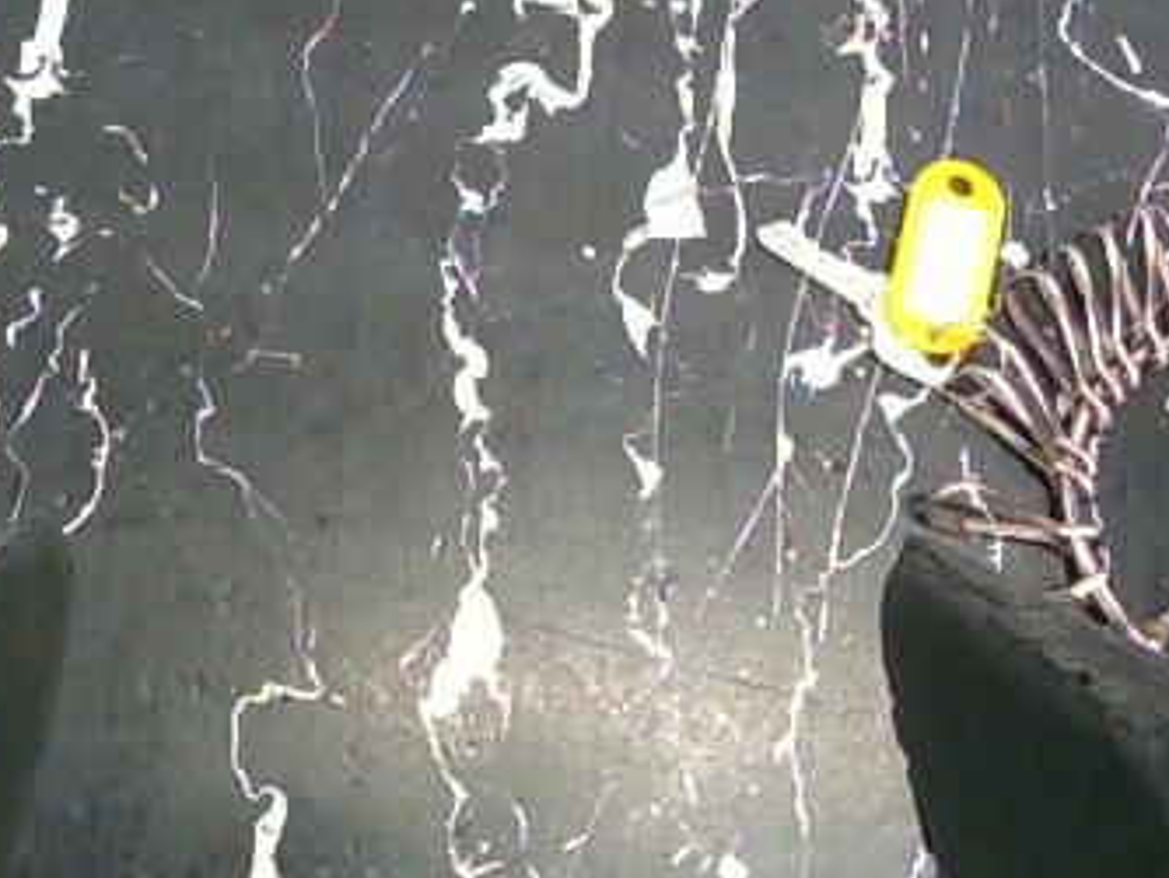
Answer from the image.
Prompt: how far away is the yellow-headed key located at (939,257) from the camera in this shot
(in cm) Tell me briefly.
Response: Somewhere near 30.6 centimeters.

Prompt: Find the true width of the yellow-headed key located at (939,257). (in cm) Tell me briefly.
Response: Somewhere near 2.3 centimeters.

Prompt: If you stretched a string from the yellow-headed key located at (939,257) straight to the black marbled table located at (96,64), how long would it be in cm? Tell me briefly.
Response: 19.3 centimeters

